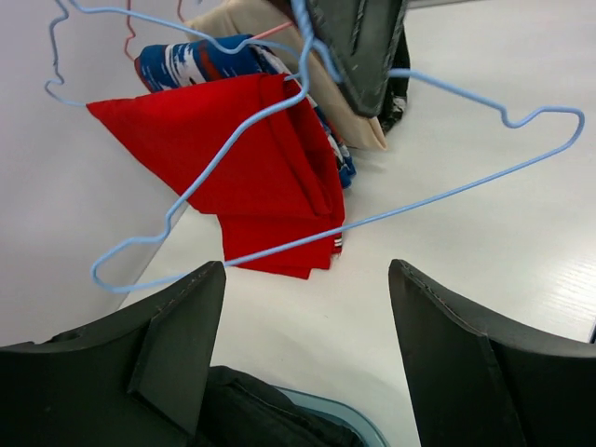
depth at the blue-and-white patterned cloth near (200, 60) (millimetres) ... 428
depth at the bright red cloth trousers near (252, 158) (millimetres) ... 424
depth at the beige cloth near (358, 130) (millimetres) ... 534
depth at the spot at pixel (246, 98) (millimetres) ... 359
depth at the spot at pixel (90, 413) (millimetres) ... 63
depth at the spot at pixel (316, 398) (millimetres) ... 380
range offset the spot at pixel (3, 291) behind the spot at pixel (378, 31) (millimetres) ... 403
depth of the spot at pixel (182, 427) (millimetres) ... 103
